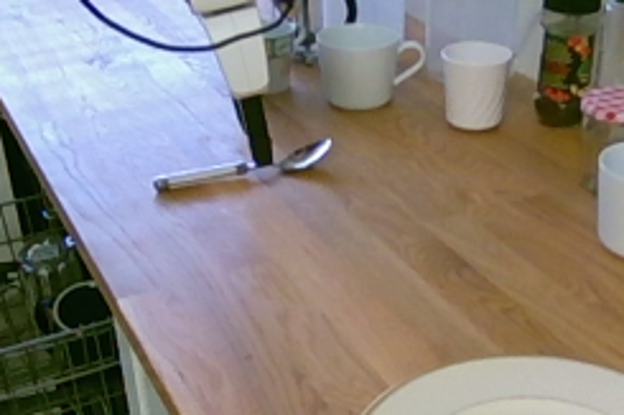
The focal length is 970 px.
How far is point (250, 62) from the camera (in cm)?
87.5
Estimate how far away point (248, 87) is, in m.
0.886
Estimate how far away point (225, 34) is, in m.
0.861
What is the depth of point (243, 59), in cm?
87.2
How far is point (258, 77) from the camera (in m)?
0.884
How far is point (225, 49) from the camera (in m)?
0.865
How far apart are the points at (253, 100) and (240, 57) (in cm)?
7.0
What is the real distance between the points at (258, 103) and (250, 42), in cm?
8.2
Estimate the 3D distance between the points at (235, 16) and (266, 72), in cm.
5.5
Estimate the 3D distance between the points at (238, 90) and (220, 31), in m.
0.054
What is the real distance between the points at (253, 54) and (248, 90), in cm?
3.4
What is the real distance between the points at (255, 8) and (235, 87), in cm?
7.2
